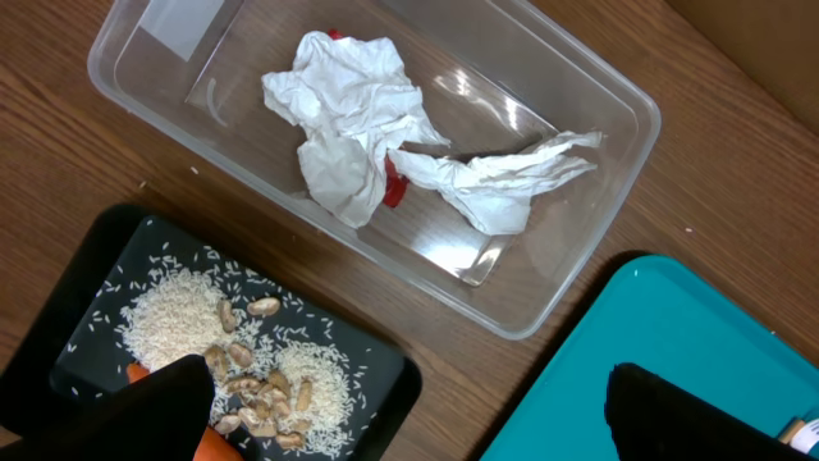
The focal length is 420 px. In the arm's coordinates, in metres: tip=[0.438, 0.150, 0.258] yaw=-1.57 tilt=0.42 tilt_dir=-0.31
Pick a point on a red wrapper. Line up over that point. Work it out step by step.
Red wrapper: at (396, 191)
Where the gripper would land: (370, 259)
Error right in the image ≈ 0.019 m
Error up in the image ≈ 0.052 m
Image right, in the arm's axes = (cos(yaw), sin(yaw)) = (cos(-1.57), sin(-1.57)) = (0.001, -1.000)
Image up, in the arm's axes = (-sin(yaw), cos(yaw)) = (1.000, 0.001)
Move = error right * image right + error up * image up = 0.019 * (0.001, -1.000) + 0.052 * (1.000, 0.001) = (0.052, -0.019) m
Goal = tip + move = (0.438, 0.150) + (0.052, -0.019) = (0.490, 0.131) m
Distance to move = sqrt(0.052^2 + (-0.019)^2) = 0.055 m
Lined up before the move (within 0.02 m)? 0.055 >= 0.02, so no
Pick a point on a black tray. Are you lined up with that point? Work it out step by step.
Black tray: at (76, 296)
Where the gripper would land: (370, 259)
Error right in the image ≈ -0.229 m
Error up in the image ≈ -0.031 m
Image right, in the arm's axes = (cos(yaw), sin(yaw)) = (cos(-1.57), sin(-1.57)) = (0.001, -1.000)
Image up, in the arm's axes = (-sin(yaw), cos(yaw)) = (1.000, 0.001)
Move = error right * image right + error up * image up = -0.229 * (0.001, -1.000) + (-0.031) * (1.000, 0.001) = (-0.031, 0.229) m
Goal = tip + move = (0.438, 0.150) + (-0.031, 0.229) = (0.407, 0.379) m
Distance to move = sqrt((-0.031)^2 + 0.229^2) = 0.231 m
Lined up (within 0.02 m)? 0.231 >= 0.02, so no
